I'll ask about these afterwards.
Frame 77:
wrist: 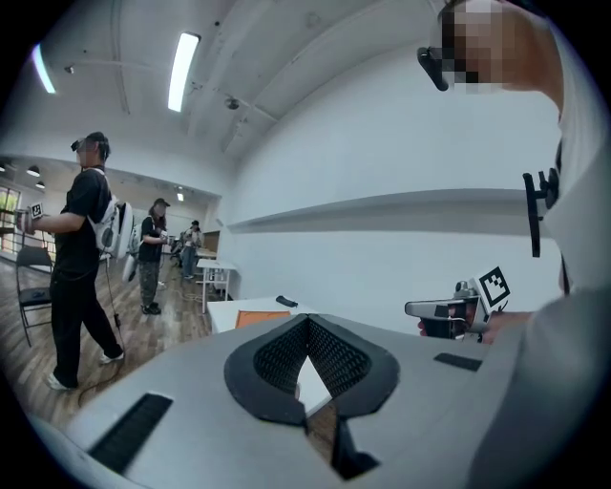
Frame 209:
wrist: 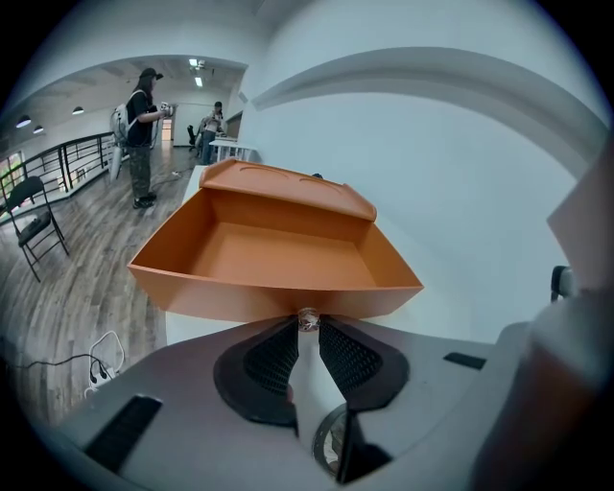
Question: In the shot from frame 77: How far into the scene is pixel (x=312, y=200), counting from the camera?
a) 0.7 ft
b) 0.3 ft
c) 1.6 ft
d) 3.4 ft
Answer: d)

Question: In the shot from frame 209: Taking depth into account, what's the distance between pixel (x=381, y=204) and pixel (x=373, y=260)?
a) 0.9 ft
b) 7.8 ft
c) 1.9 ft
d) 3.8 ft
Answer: c)

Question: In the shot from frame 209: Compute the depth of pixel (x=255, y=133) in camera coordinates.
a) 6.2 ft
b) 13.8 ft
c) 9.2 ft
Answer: a)

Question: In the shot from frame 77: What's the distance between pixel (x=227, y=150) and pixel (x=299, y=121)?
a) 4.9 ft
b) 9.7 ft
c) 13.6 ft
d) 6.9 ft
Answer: d)

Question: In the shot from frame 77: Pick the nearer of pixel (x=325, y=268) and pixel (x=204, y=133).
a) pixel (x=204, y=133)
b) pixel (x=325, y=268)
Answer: b)

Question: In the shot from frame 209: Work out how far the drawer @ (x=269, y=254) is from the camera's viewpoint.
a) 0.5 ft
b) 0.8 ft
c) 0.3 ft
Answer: a)

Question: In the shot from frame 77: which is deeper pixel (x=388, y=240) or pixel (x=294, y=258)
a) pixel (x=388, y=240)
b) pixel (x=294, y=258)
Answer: b)

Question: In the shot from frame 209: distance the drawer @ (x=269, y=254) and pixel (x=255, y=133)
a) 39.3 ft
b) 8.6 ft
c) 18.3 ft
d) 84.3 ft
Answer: b)

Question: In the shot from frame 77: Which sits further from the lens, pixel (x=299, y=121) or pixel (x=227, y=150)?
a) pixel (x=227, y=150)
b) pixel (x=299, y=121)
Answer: a)

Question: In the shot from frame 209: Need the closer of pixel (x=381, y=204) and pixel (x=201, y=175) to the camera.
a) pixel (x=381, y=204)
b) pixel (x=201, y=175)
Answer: b)

